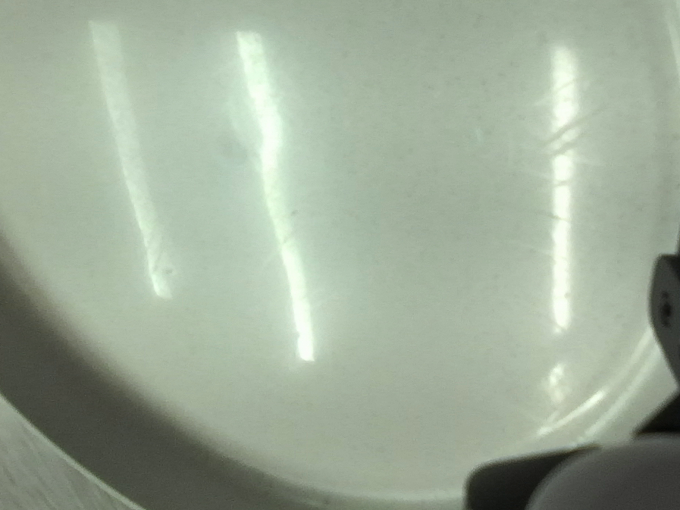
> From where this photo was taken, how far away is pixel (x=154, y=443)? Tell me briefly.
Around 262 mm.
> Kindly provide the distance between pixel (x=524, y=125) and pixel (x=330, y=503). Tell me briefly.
My estimate is 137 mm.
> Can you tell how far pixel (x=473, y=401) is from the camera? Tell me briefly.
The depth is 217 mm.
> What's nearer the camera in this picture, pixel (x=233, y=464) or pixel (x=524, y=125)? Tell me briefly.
Closer: pixel (x=524, y=125)
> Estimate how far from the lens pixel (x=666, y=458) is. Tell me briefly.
It's 80 mm away.
